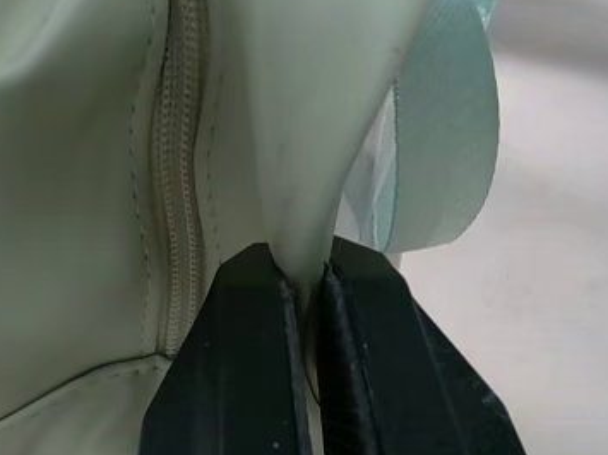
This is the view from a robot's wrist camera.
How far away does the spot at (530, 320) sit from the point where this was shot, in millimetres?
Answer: It's roughly 227 millimetres from the lens.
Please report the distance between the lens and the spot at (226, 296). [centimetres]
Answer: About 7.4 centimetres.
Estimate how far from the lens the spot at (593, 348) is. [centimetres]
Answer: The camera is 22.0 centimetres from the spot at (593, 348).
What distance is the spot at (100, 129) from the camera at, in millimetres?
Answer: Its depth is about 98 millimetres.
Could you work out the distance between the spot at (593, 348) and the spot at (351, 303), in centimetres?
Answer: 17.2 centimetres or so.
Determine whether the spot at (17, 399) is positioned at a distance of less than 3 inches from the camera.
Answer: No.
